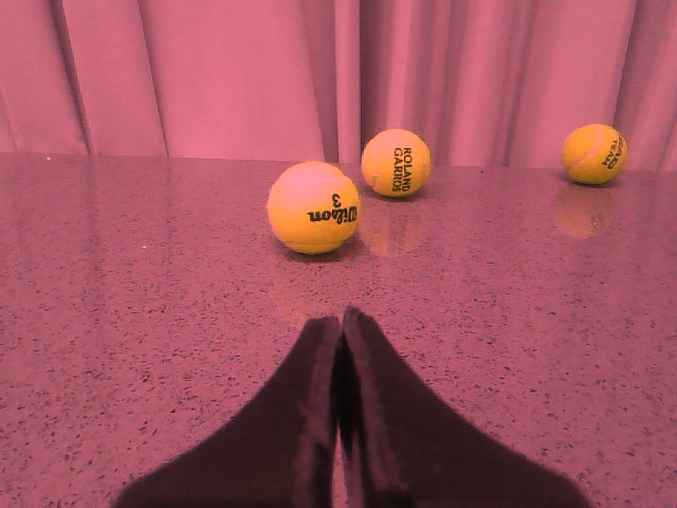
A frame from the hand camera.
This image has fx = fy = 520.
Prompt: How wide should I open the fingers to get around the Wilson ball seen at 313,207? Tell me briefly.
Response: Somewhere near 2.6 inches.

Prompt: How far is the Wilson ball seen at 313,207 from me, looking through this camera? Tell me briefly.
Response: 13.8 inches.

